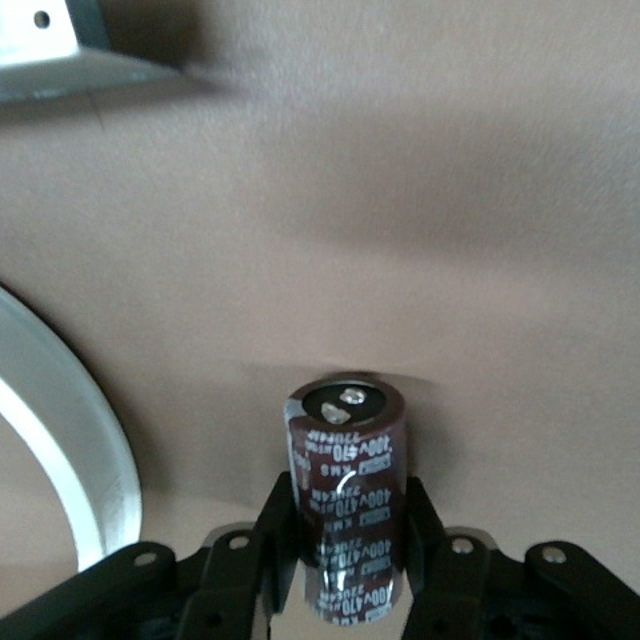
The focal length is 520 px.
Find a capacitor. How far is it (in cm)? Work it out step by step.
Pixel: (343, 460)
Edge pixels: (295, 504), (404, 493)
Span in pixels = √((404 - 295)² + (504 - 493)²) = 110 px
Physical span ≈ 2.7 cm
Distance from the camera = focal length · physical span / span in pixels = 520 · 2.7 / 110 = 12.8 cm
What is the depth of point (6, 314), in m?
0.136
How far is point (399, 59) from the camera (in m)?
0.115
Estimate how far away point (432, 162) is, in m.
0.123
